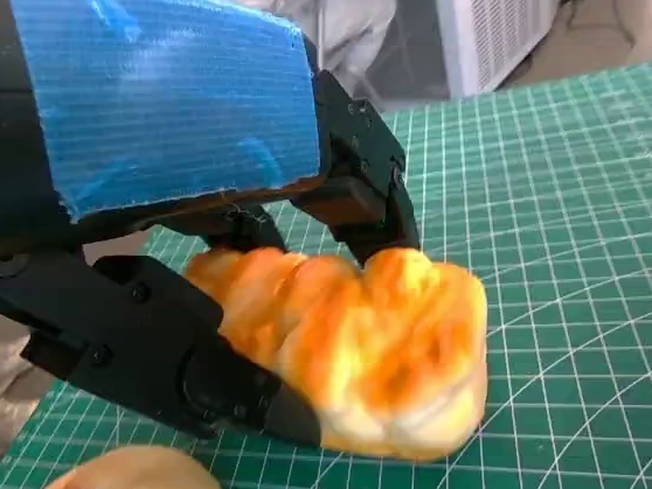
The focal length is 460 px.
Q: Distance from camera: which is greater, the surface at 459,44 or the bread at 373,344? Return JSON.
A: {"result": "surface at 459,44"}
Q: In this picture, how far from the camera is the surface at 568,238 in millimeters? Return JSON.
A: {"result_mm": 180}
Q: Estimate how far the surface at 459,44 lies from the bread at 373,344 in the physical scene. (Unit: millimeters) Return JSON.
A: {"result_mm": 1447}
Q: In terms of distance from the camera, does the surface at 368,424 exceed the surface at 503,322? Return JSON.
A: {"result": false}
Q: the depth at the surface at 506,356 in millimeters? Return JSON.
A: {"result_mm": 151}
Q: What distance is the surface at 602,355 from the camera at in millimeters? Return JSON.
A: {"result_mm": 142}
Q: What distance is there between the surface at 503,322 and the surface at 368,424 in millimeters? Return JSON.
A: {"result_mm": 68}
